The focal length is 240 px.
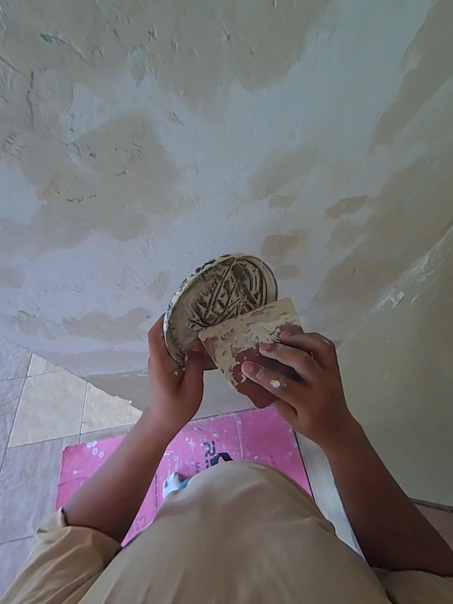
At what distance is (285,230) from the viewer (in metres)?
0.31

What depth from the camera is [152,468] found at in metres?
0.33

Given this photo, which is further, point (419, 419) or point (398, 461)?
point (398, 461)

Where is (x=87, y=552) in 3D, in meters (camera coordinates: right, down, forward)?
(-0.155, 0.279, 0.269)

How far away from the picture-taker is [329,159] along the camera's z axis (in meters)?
0.24

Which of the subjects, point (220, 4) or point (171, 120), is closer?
point (220, 4)

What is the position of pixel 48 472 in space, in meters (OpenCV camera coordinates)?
(-0.929, 0.888, 1.258)

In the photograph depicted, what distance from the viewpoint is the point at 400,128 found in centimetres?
22.4

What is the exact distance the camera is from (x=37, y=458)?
127.7 centimetres

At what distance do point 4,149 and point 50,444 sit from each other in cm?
163.7

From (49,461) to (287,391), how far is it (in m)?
1.62

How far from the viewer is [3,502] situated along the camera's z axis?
3.858 ft

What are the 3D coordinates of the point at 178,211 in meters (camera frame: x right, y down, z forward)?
(-0.052, -0.097, 0.258)

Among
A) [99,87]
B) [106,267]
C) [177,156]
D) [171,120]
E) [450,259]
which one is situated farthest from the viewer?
[450,259]

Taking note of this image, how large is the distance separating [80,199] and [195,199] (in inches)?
4.27

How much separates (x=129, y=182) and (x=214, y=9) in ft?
0.43

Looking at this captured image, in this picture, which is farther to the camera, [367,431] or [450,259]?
[367,431]

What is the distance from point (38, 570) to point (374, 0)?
0.56 metres

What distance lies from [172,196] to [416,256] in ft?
1.33

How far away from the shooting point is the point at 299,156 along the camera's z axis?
23.1cm

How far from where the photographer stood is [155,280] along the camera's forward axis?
1.125 feet

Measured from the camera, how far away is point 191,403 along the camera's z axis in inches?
10.98

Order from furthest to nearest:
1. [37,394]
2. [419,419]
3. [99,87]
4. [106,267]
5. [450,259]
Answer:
[37,394] > [419,419] > [450,259] > [106,267] > [99,87]
